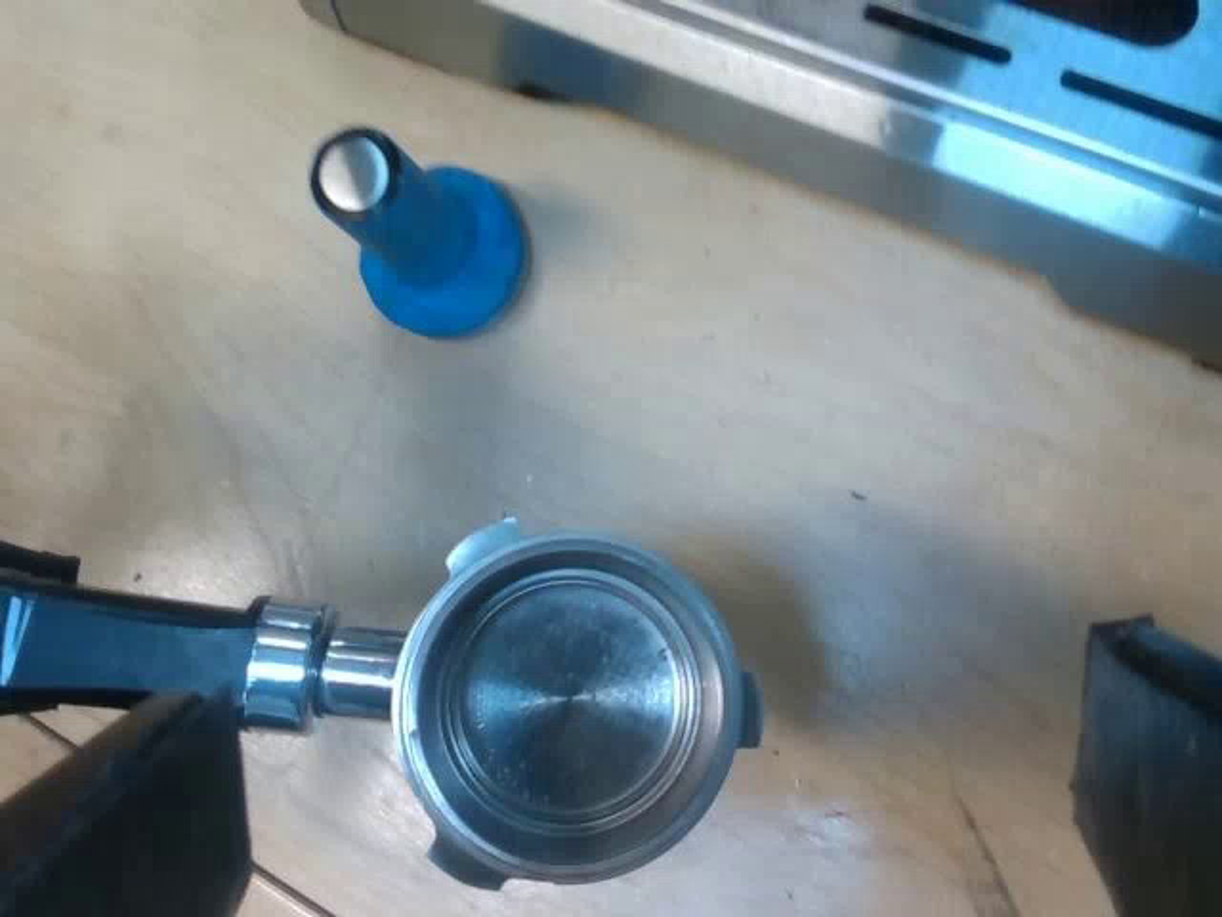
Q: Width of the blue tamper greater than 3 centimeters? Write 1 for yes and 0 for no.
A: 1
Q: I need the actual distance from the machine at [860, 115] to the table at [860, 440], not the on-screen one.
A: Approx. 8.9 centimeters
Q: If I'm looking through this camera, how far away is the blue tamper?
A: Approx. 31.4 centimeters
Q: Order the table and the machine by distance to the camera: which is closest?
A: The machine
